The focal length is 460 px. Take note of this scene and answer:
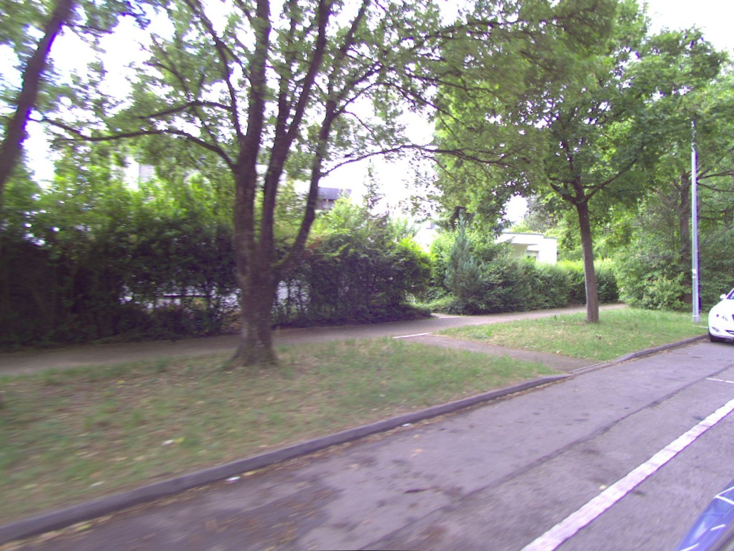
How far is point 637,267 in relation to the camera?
18.0 m

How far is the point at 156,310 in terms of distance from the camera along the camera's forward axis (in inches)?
411

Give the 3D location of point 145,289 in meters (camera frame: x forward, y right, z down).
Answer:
(9.81, -4.78, 0.29)

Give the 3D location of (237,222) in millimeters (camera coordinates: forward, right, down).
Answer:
(6380, -1811, -716)

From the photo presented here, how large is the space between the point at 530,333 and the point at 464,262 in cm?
708

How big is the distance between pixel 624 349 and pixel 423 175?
5.07 meters

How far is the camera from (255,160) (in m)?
6.48

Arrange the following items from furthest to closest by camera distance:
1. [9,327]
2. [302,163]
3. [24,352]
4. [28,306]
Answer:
[28,306] > [9,327] > [24,352] > [302,163]

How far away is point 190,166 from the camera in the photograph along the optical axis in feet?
32.7

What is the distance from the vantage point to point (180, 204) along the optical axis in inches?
389

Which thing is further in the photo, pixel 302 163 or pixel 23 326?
pixel 23 326

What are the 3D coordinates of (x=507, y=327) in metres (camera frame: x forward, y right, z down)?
(11.23, 3.46, 1.23)

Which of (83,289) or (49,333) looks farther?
(83,289)

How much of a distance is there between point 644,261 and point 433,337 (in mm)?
12365

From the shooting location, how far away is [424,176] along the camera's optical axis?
926 cm

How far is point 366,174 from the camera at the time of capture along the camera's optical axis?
1418 centimetres

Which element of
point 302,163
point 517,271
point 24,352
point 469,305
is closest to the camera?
point 302,163

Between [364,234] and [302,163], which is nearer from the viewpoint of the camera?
[302,163]

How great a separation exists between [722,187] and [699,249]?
3429 mm

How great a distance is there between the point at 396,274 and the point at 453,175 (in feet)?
20.8

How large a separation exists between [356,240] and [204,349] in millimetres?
6095

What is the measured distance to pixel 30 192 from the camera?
8438mm

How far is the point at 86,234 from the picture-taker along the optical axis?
8.51 meters
